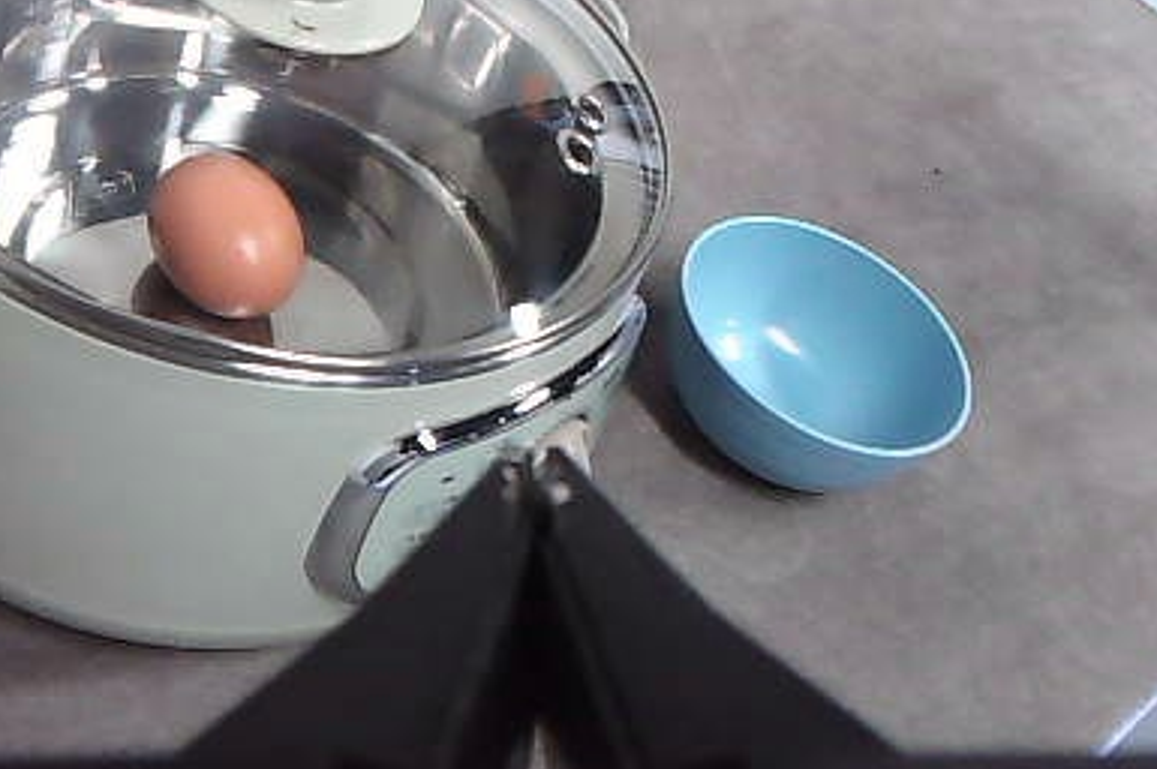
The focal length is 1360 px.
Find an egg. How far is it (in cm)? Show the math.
Position in the image: (226, 232)
Edges: (178, 163), (275, 308)
Span in the image = √((275 − 178)² + (308 − 163)²) = 174 px
Actual span ≈ 5.4 cm
Depth = focal length × actual span / span in the image = 1360 × 5.4 / 174 = 42.2 cm
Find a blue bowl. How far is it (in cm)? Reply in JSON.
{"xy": [821, 367], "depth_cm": 54.8}
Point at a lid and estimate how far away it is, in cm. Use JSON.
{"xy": [67, 7], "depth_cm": 43.4}
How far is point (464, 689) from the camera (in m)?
0.088
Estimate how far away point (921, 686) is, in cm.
47.7
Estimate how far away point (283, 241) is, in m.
0.421
